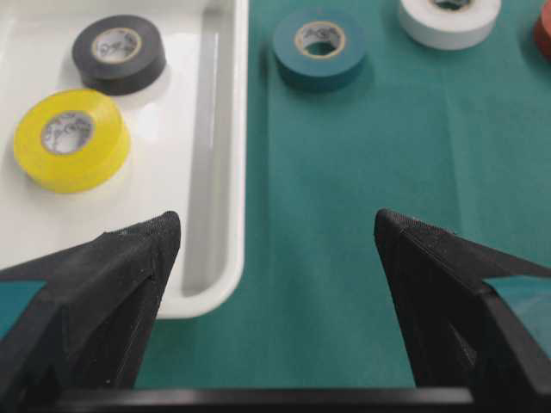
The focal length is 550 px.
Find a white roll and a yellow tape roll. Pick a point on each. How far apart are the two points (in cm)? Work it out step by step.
White roll: pixel (444, 25), depth ≈ 40.8 cm
Yellow tape roll: pixel (71, 144), depth ≈ 37.7 cm
Difference in the image plane ≈ 28.2 cm
Depth difference = 40.8 - 37.7 = 3.1 cm
Straight-line distance = √(difference in the image plane² + depth difference²) = √(28.2² + 3.1²) = 28.4 cm
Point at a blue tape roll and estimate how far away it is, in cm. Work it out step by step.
Position in the image: (311, 27)
Opposite edges: (275, 54), (365, 44)
Size in pixels = √((365 - 275)² + (54 - 44)²) = 91 px
Actual size ≈ 6.7 cm
Distance from the camera = focal length × actual size / size in pixels = 550 × 6.7 / 91 = 40.5 cm
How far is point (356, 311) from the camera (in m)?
0.33
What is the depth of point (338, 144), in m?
0.39
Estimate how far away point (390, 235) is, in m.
0.15
